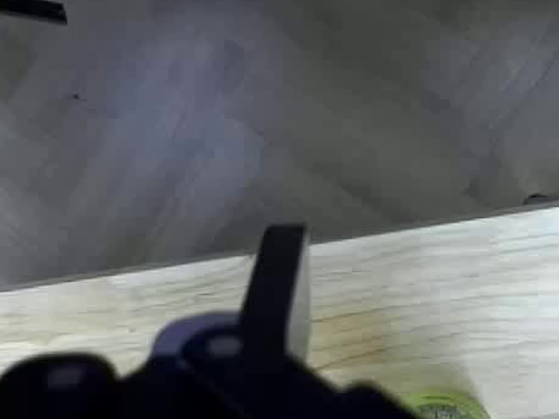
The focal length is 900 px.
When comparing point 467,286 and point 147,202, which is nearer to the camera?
point 467,286

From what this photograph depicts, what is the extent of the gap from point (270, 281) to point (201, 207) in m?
1.259

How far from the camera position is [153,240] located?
4.637ft

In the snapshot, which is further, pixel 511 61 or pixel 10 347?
pixel 511 61

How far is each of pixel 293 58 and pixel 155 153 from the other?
257 mm

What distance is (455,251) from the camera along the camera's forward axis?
59.4cm

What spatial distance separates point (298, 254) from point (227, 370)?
0.116 ft

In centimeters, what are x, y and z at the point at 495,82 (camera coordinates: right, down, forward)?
(31.6, -18.5, 128.0)

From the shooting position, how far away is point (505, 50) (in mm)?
1271

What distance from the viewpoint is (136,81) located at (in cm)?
138.1

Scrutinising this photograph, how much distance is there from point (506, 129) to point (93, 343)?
80.8 centimetres

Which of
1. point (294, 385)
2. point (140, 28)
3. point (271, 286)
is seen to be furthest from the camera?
point (140, 28)

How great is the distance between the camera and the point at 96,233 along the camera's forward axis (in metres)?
1.429

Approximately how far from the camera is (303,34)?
1.323 m

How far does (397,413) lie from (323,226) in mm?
1264

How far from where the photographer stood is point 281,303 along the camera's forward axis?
0.428ft

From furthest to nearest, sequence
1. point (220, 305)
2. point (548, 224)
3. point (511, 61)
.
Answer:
point (511, 61), point (220, 305), point (548, 224)

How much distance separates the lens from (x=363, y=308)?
613 millimetres

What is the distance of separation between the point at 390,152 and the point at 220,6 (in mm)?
334

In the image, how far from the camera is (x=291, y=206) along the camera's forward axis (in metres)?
1.364

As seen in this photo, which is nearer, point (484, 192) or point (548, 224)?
point (548, 224)

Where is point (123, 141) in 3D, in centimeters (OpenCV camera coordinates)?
(-23.4, -10.5, 139.8)

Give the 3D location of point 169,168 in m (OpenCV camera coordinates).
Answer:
(-0.163, -0.063, 1.391)
